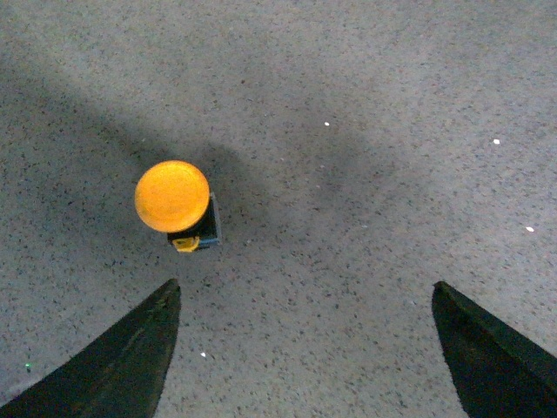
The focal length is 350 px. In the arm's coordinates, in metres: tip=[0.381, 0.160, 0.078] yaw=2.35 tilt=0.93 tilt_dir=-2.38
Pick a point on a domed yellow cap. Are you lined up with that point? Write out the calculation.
Domed yellow cap: at (172, 189)
Going straight down, the gripper lands at: (285, 329)
Error right in the picture ≈ -0.057 m
Error up in the picture ≈ 0.055 m
Picture right, in the arm's axes = (cos(yaw), sin(yaw)) = (cos(2.35), sin(2.35)) = (-0.703, 0.711)
Picture up, in the arm's axes = (-sin(yaw), cos(yaw)) = (-0.711, -0.703)
Move = error right * picture right + error up * picture up = -0.057 * (-0.703, 0.711) + 0.055 * (-0.711, -0.703) = (0.001, -0.079) m
Target = tip + move = (0.381, 0.160) + (0.001, -0.079) = (0.382, 0.081) m
Length of the move = sqrt(0.001^2 + (-0.079)^2) = 0.079 m
Lined up (within 0.02 m)? 0.079 >= 0.02, so no
